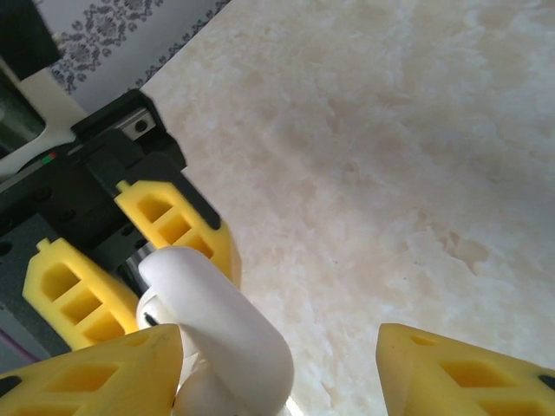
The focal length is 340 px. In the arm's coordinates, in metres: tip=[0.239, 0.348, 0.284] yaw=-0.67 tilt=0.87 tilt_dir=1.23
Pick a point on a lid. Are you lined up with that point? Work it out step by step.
Lid: pixel (217, 321)
Where the gripper would land, going straight down: (280, 340)
Offset right in the picture ≈ -0.013 m
Offset up in the picture ≈ 0.005 m
Picture right, in the arm's axes = (cos(yaw), sin(yaw)) = (cos(-0.67), sin(-0.67)) = (0.784, -0.621)
Picture up, in the arm's axes = (-sin(yaw), cos(yaw)) = (0.621, 0.784)
Move = offset right × picture right + offset up × picture up = -0.013 × (0.784, -0.621) + 0.005 × (0.621, 0.784) = (-0.007, 0.012) m
Target = tip + move = (0.239, 0.348) + (-0.007, 0.012) = (0.232, 0.360) m
Distance to move = √((-0.007)² + 0.012²) = 0.014 m
Lined up (within 0.02 m)? 0.014 < 0.02, so yes
